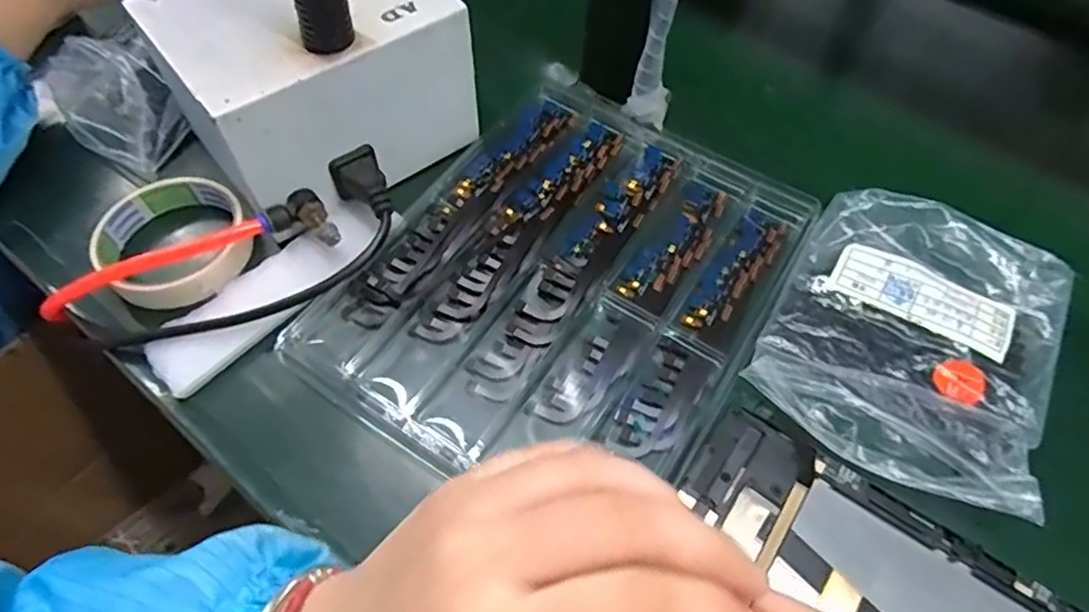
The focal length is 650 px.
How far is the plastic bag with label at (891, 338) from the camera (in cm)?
36.2
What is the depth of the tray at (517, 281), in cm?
39.5
